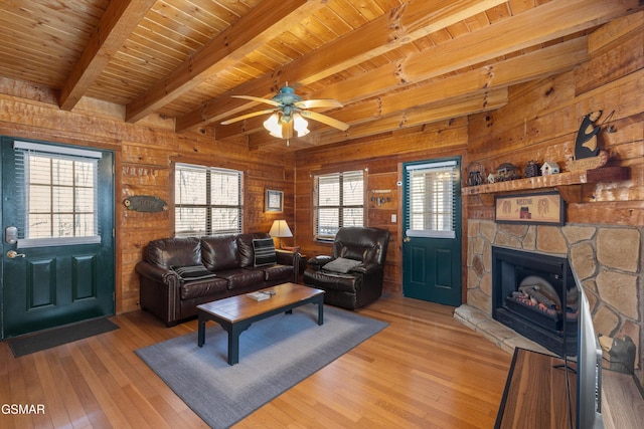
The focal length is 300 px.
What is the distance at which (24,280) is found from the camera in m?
3.22

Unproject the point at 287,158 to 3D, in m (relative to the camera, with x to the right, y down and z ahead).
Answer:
(-0.70, -1.14, 6.02)

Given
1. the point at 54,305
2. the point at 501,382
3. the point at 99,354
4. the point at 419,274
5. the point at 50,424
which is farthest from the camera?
the point at 419,274

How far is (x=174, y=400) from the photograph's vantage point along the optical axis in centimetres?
212

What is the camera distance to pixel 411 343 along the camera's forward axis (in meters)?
3.05

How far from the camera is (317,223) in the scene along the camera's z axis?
5816 mm

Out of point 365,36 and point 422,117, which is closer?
point 365,36

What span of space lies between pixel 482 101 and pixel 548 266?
1.91 metres

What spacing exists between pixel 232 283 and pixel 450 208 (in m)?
3.20

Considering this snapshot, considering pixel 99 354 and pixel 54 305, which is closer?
pixel 99 354

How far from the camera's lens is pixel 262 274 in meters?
4.30

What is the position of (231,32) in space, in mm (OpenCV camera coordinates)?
(-663, -1340, 2195)

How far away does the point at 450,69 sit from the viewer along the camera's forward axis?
7.95 feet

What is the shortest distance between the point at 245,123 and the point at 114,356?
3098 mm

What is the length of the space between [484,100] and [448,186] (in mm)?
1273

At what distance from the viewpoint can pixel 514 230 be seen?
317cm

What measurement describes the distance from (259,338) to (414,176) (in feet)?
10.5

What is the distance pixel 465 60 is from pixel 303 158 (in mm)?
3978

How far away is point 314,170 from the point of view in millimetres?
5805

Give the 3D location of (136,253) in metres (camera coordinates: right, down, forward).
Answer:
(-2.50, 0.53, 4.01)

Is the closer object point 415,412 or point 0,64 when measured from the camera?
point 415,412

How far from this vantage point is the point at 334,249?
4.94 metres

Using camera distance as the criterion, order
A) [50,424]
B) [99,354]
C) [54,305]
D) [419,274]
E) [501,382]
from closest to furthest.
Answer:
[50,424], [501,382], [99,354], [54,305], [419,274]
